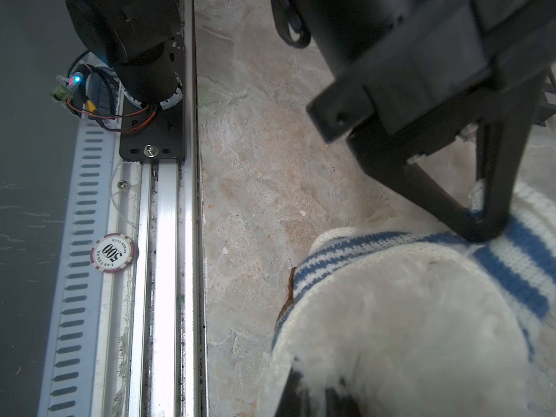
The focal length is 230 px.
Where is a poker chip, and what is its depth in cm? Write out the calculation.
Pixel: (113, 254)
Edges: (100, 239), (125, 267)
Size in pixels = √((125 - 100)² + (267 - 239)²) = 38 px
Physical size ≈ 4.0 cm
Depth = focal length · physical size / size in pixels = 230 · 4.0 / 38 = 24.2 cm
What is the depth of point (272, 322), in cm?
27.7
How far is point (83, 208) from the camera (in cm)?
26.5
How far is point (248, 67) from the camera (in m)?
0.380
